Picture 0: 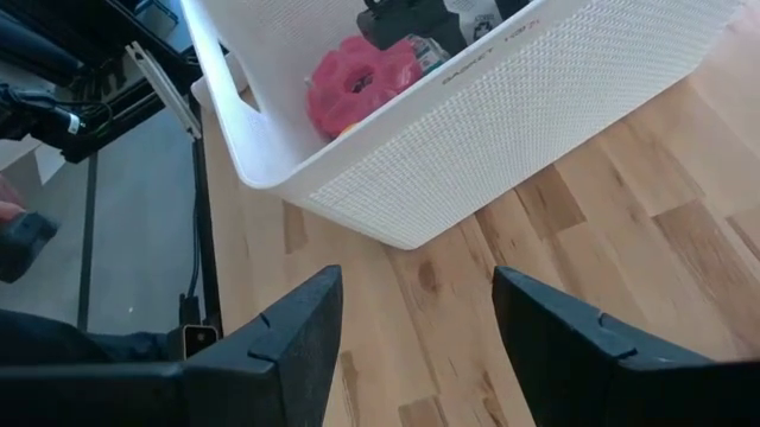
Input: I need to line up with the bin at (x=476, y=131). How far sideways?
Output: 45 mm right
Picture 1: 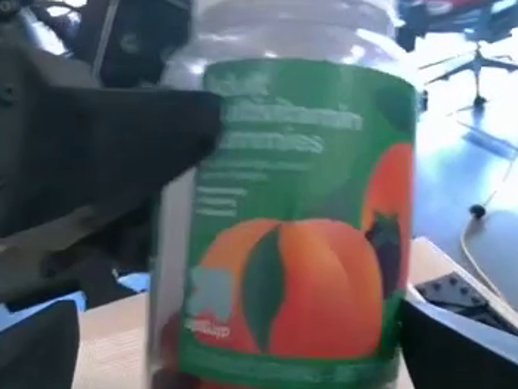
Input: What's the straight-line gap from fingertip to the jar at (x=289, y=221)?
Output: 28 mm
